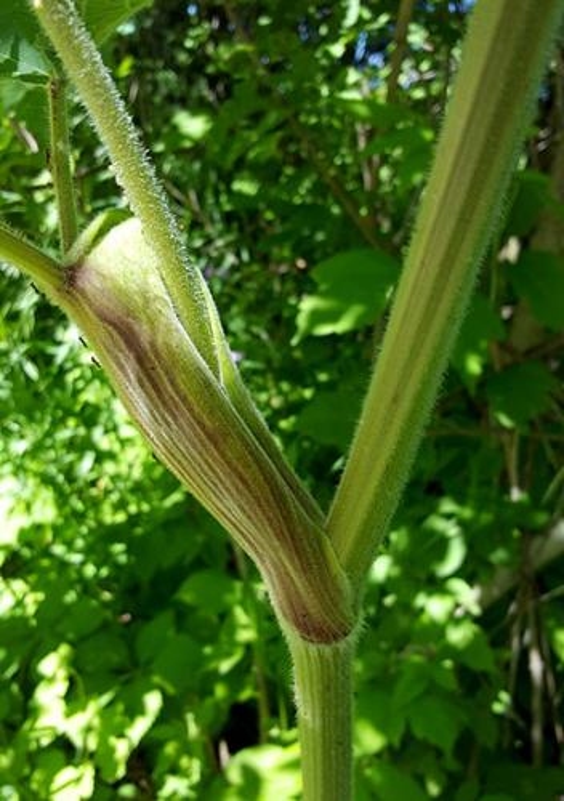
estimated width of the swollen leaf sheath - 2.3 cm
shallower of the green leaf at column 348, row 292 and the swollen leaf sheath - the swollen leaf sheath
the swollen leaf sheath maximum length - 11.9 cm
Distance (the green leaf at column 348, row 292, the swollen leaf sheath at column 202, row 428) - 39.8 cm
